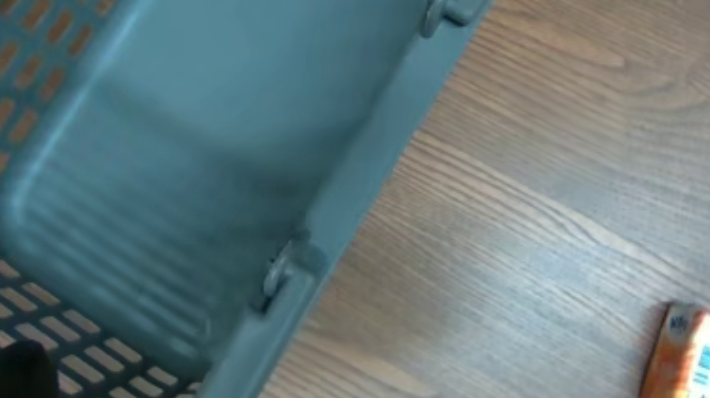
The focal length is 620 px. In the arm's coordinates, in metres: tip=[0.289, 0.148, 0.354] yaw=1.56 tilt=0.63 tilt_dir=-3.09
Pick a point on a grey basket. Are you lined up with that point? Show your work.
Grey basket: pixel (109, 71)
Spot straight below the gripper: (405, 292)
Offset right in the image ≈ -0.224 m
Offset up in the image ≈ 0.162 m
Image right, in the arm's axes = (cos(yaw), sin(yaw)) = (cos(1.56), sin(1.56)) = (0.011, 1.000)
Image up, in the arm's axes = (-sin(yaw), cos(yaw)) = (-1.000, 0.011)
Move = offset right · image right + offset up · image up = -0.224 · (0.011, 1.000) + 0.162 · (-1.000, 0.011) = (-0.164, -0.222) m
Goal = tip + move = (0.289, 0.148) + (-0.164, -0.222) = (0.125, -0.074) m
Distance to move = √((-0.164)² + (-0.222)²) = 0.276 m
Lined up (within 0.02 m)? 0.276 ≥ 0.02, so no
